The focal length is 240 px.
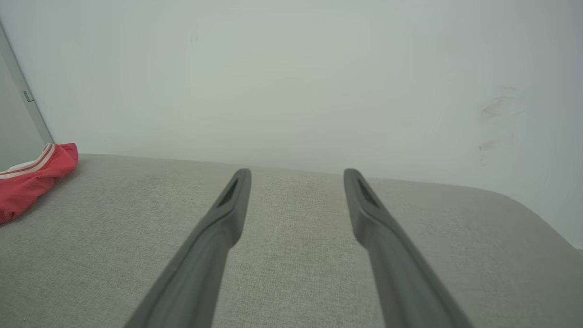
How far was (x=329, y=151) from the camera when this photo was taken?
2.131 ft

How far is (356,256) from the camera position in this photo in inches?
10.91

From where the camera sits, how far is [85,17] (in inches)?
23.87

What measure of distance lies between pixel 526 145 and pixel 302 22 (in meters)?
0.62

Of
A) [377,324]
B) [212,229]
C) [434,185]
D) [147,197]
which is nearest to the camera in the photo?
[212,229]

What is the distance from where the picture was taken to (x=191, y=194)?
1.274 ft

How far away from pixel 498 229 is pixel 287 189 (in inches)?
12.77

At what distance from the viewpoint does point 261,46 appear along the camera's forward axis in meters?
0.56

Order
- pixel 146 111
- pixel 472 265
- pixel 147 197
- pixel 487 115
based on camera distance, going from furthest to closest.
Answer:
pixel 146 111 > pixel 487 115 > pixel 147 197 > pixel 472 265

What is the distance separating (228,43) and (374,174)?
515 millimetres

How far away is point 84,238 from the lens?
296mm

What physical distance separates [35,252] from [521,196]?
1.00m

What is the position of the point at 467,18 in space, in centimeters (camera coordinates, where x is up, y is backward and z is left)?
(30.7, -46.9, -37.1)

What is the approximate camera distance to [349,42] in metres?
0.53

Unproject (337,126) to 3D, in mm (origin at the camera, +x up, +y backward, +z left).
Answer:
(100, -616, -122)

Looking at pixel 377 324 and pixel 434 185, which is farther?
pixel 434 185

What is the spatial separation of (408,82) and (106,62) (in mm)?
822

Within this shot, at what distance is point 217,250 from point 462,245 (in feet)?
1.13

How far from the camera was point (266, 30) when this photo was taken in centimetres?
54.6

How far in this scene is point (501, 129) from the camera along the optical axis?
0.55m

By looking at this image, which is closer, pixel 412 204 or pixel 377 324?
pixel 377 324

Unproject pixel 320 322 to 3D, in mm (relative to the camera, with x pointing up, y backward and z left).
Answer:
(-145, -212, -27)

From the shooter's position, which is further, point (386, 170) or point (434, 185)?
point (386, 170)
